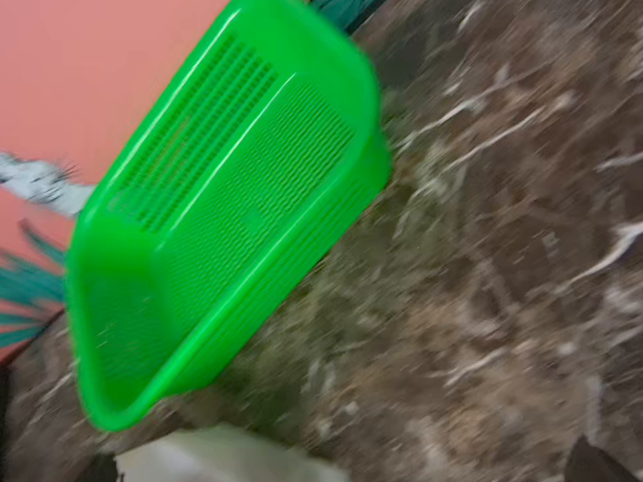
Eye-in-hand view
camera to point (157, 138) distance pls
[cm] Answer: 50.6 centimetres
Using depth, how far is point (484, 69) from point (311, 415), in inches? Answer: 12.3 inches
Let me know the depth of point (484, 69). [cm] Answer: 37.1 centimetres
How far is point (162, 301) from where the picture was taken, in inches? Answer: 21.4 inches
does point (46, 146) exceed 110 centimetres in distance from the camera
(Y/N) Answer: N
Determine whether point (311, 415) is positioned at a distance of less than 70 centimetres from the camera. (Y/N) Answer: Y
